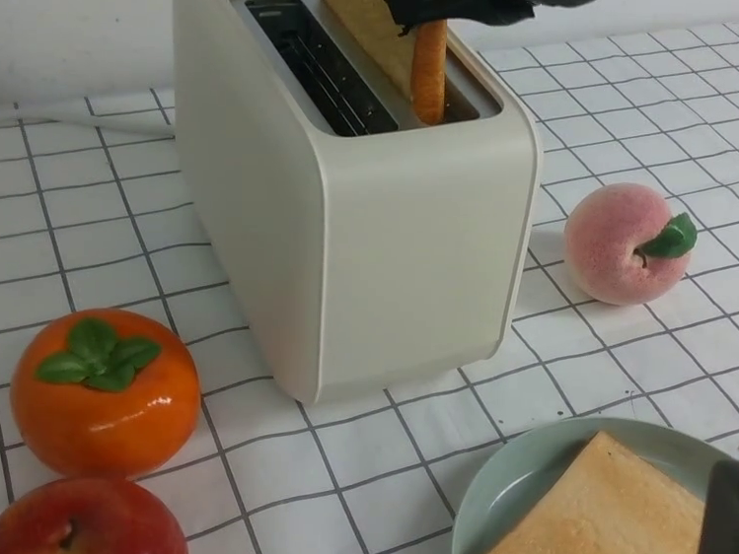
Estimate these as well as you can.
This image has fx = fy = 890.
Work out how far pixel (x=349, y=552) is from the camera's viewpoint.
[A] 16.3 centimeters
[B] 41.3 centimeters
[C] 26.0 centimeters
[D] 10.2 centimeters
B

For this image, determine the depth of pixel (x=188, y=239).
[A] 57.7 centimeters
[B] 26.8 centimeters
A

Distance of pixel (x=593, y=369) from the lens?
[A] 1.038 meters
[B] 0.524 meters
B

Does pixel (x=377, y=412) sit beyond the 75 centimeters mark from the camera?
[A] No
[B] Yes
A

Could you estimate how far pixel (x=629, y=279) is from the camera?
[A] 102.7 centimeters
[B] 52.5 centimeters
B

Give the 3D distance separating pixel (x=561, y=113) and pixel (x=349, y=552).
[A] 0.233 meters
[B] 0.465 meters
B

